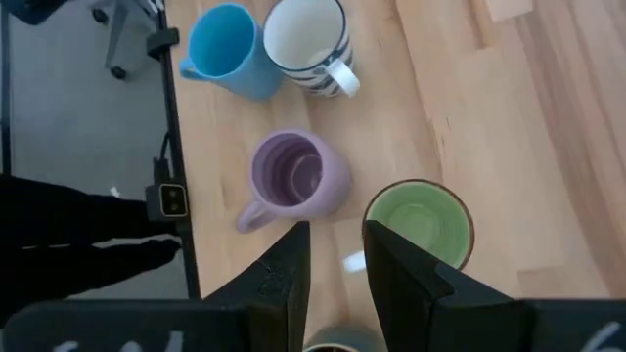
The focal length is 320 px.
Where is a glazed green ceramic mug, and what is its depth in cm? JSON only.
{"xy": [421, 224], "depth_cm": 35.0}
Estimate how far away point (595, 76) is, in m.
0.321
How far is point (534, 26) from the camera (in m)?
0.343
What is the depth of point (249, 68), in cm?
35.0
